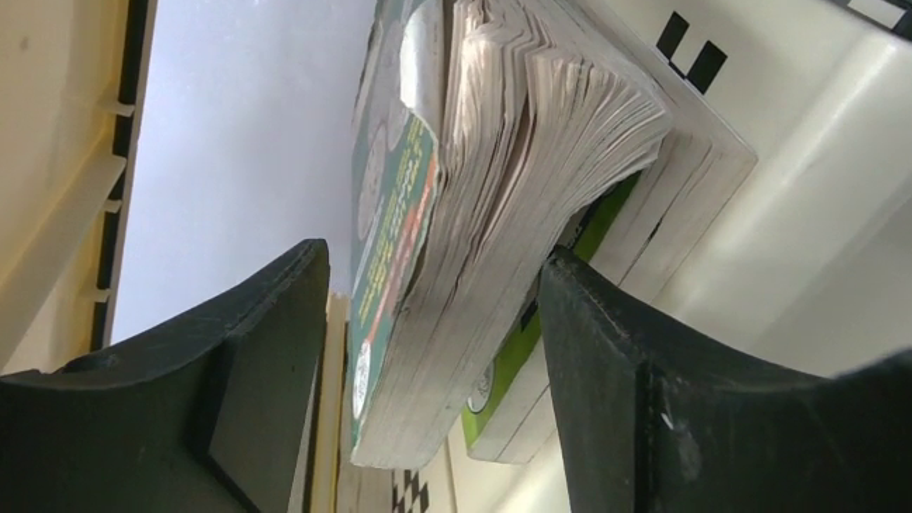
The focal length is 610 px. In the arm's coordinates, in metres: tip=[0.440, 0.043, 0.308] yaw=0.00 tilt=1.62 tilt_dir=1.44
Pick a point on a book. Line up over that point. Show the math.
Book: at (513, 115)
Where the gripper would land: (430, 256)
Gap right in the image: about 0.047 m
Gap up in the image: about -0.002 m
Image right, in the arm's axes = (cos(yaw), sin(yaw)) = (cos(0.00), sin(0.00)) = (1.000, 0.000)
Image up, in the arm's axes = (-sin(yaw), cos(yaw)) = (0.000, 1.000)
Move = gap right * image right + gap up * image up = 0.047 * (1.000, 0.000) + (-0.002) * (0.000, 1.000) = (0.047, -0.002) m
Goal = tip + move = (0.440, 0.043) + (0.047, -0.002) = (0.487, 0.041) m
Distance to move = sqrt(0.047^2 + (-0.002)^2) = 0.047 m
Lined up already (within 0.02 m)? 0.047 >= 0.02, so no
